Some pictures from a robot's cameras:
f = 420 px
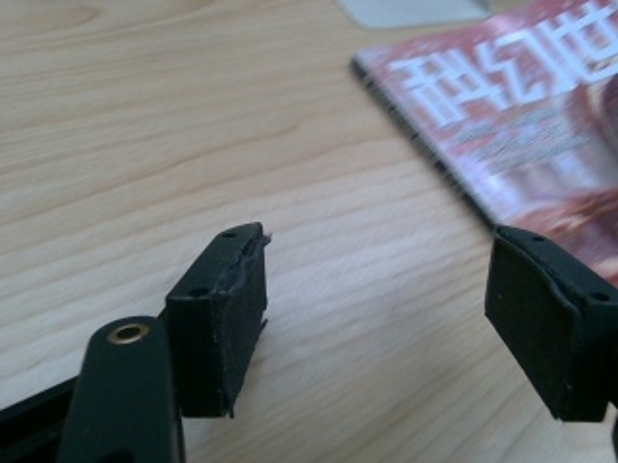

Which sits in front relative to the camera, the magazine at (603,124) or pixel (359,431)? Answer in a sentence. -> Pretty sure it's pixel (359,431).
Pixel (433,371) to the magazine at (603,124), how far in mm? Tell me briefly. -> 143mm
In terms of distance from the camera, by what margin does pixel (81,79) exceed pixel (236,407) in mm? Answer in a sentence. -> Pixel (81,79) is farther by 57mm.
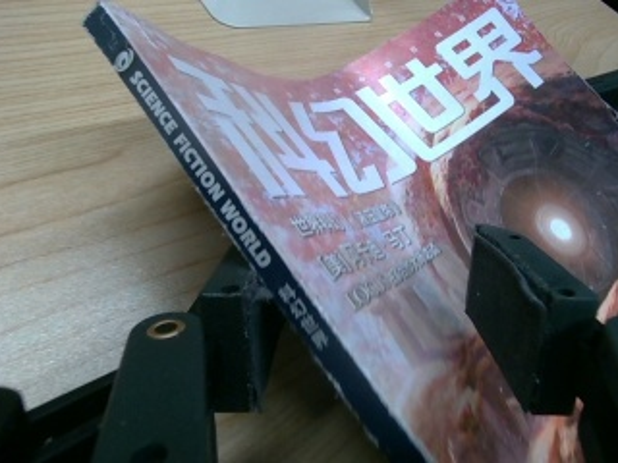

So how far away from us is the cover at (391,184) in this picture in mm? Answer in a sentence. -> It's about 135mm away.
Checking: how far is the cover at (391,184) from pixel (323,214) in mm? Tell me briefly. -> Looks like 38mm.
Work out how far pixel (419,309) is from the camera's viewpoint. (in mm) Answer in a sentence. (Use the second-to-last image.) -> It's roughly 118mm from the lens.
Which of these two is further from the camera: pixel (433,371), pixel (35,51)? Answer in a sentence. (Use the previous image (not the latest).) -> Pixel (35,51) is farther.
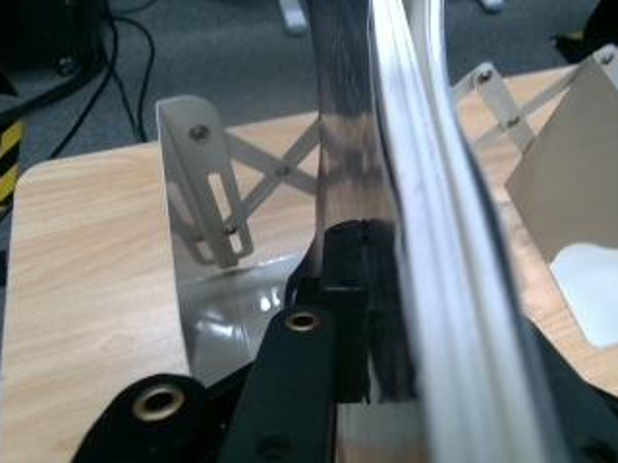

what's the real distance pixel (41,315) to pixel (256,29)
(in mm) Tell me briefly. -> Around 1324mm.
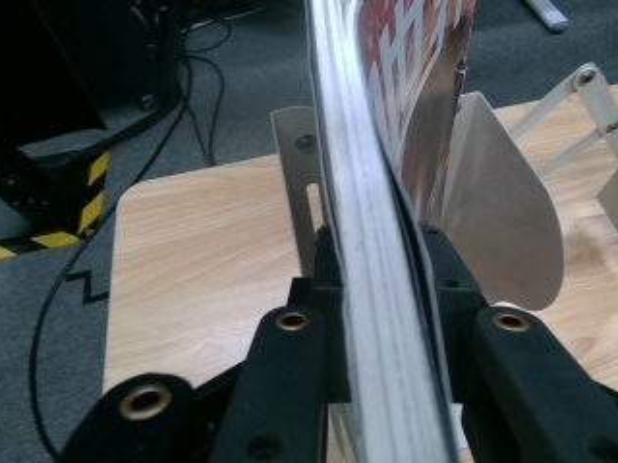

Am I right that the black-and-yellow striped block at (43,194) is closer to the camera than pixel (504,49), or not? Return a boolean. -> True
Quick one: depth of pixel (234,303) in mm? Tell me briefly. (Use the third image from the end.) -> Looks like 68mm.
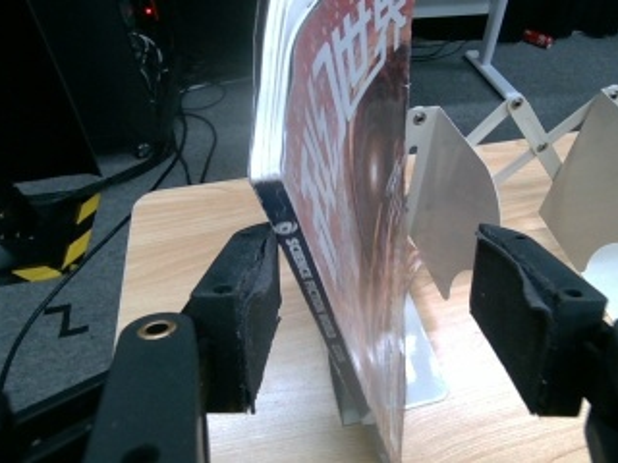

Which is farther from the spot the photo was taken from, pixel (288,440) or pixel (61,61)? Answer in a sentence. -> That would be pixel (61,61).
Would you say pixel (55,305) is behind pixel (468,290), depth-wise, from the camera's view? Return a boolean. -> True
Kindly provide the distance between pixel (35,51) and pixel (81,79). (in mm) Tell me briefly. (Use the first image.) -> 24mm or so.
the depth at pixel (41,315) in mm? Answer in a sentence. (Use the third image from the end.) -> It's 311mm away.
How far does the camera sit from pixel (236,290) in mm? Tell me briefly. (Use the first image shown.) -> Maybe 73mm.
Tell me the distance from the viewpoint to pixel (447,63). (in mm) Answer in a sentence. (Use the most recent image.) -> That's 1969mm.
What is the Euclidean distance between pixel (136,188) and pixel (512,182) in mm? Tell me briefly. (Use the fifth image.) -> Around 1219mm.
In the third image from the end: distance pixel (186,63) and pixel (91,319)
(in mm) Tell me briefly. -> 1204mm
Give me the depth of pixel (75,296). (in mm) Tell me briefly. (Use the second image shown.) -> About 100mm from the camera.
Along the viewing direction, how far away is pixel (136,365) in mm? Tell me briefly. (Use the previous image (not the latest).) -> Depth: 309mm.
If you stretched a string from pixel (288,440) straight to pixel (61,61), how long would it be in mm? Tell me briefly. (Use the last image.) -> Around 1305mm.
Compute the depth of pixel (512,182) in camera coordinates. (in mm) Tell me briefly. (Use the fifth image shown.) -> Around 451mm.
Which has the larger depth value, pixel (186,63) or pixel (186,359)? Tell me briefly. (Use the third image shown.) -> Looks like pixel (186,63).
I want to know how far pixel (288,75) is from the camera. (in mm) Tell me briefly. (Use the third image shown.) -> Roughly 1304mm from the viewpoint.
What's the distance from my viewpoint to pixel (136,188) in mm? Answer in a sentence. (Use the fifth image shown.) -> It's roughly 1382mm from the lens.
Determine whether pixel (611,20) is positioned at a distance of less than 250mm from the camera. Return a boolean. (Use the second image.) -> False
